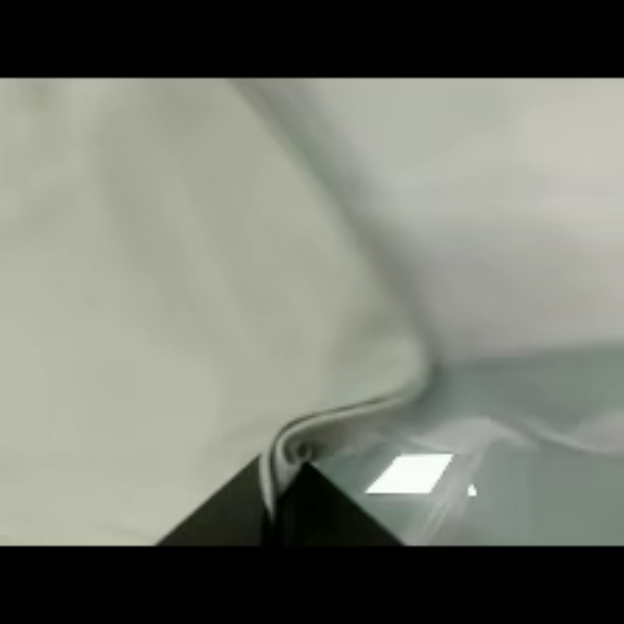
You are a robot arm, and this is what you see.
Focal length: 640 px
- What's the depth to pixel x=438, y=151?
- 13 centimeters
- Would pixel x=433, y=160 be more than 20 centimeters from the camera in this shot? Return a boolean.
- false
- Determine the distance from pixel x=201, y=519 to pixel x=435, y=135.
- 10 centimeters
- Would you say pixel x=201, y=519 or pixel x=527, y=135 is farther from the camera?
- pixel x=201, y=519
- How far away from the viewer does pixel x=619, y=277 sit?
- 13 centimeters
- Judging from the image, how far is pixel x=438, y=151 from pixel x=527, y=135?
- 2 centimeters
- how far away is pixel x=511, y=129 from pixel x=619, y=277
- 4 centimeters
